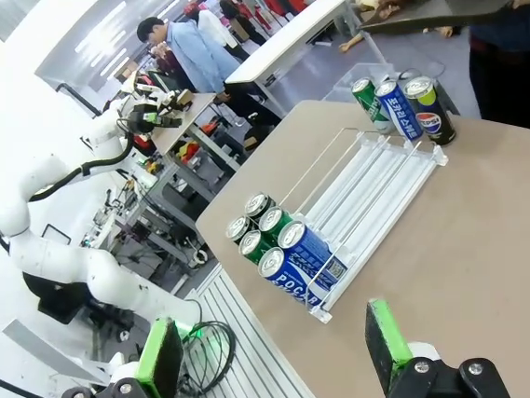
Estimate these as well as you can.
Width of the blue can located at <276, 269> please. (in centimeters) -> roughly 4.3 cm
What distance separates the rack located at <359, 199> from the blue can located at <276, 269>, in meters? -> roughly 0.261 m
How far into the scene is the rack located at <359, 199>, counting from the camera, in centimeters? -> roughly 67.8 cm
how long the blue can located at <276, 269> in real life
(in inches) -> roughly 4.9 in
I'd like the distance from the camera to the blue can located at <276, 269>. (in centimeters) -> roughly 50.6 cm
